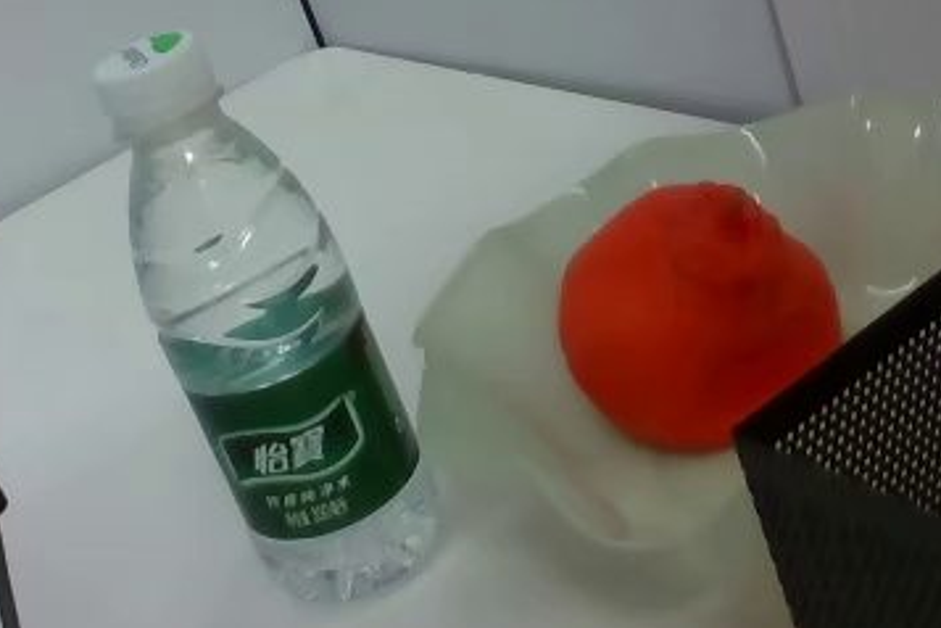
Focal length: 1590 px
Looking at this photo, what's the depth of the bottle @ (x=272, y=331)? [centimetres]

About 45 cm.

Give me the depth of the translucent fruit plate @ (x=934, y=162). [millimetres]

About 517 mm.

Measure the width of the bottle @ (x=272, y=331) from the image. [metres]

About 0.06 m.

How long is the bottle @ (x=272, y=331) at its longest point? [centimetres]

About 18 cm.

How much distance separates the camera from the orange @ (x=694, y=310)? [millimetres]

About 470 mm.

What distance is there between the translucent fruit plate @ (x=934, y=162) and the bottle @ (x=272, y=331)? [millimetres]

About 227 mm.

